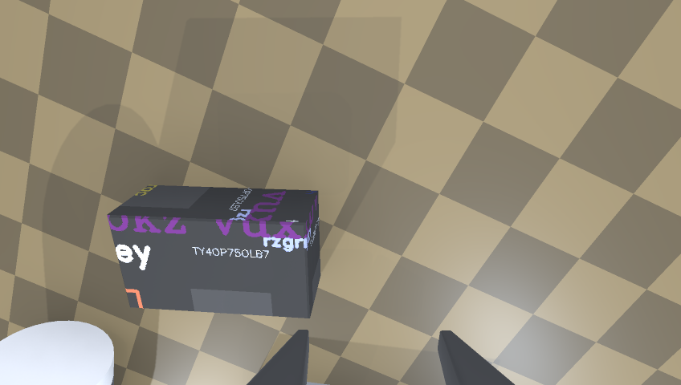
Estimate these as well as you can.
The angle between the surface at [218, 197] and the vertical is 0 degrees.
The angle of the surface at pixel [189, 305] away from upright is 90 degrees.
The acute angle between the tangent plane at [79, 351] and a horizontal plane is 90 degrees.
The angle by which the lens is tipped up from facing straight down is 24 degrees.
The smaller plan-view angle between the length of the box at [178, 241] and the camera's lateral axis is 0 degrees.
